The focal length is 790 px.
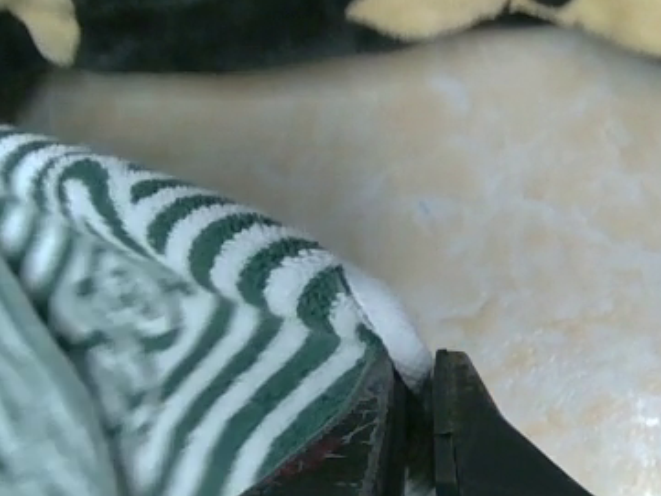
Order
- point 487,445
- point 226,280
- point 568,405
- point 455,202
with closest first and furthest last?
point 487,445 → point 226,280 → point 568,405 → point 455,202

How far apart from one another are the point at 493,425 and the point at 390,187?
10.72 inches

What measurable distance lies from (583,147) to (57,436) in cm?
24.9

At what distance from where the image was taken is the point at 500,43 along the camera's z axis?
370 millimetres

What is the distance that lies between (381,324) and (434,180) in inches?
8.41

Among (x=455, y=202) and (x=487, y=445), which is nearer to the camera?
(x=487, y=445)

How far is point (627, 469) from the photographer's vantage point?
32.4 centimetres

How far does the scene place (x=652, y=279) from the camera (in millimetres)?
336

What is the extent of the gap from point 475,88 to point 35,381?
0.22 metres

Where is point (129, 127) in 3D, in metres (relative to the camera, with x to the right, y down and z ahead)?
(-0.094, -0.058, 0.399)

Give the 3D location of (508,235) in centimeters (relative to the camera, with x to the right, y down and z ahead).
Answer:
(8.1, -0.6, 35.3)

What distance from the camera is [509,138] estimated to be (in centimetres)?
36.1

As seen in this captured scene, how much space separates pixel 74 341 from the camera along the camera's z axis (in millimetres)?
309

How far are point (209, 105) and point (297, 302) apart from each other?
241mm

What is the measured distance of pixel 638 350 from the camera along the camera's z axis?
0.33 metres

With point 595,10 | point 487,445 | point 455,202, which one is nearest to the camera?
point 487,445

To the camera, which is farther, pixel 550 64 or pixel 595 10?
pixel 550 64

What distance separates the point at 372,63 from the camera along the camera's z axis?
14.99 inches

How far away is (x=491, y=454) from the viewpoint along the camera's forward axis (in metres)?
0.09

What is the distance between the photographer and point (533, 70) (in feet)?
1.20

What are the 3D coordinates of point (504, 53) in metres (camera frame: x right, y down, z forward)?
(0.083, -0.092, 0.369)

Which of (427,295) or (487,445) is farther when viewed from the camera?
(427,295)

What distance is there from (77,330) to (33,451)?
0.155ft
